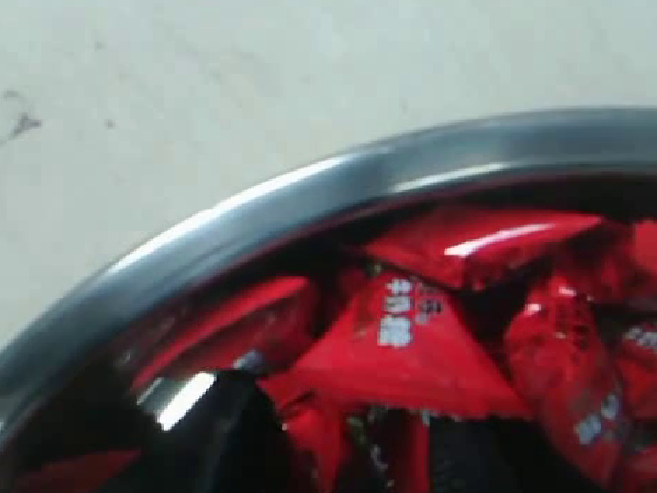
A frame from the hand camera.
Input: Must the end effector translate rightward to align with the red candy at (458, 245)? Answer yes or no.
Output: Yes.
